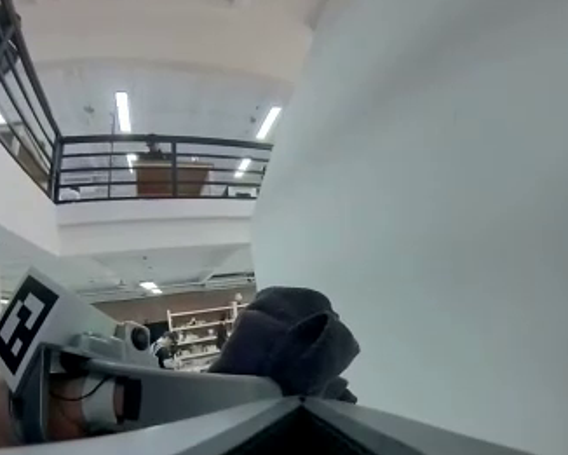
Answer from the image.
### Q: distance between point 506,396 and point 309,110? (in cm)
70.6 centimetres

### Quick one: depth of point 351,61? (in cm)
51.1 centimetres

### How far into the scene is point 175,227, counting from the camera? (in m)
2.834 metres

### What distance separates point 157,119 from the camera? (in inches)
160.8 inches

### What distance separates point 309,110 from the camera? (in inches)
26.1 inches

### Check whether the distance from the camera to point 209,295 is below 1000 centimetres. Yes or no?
yes

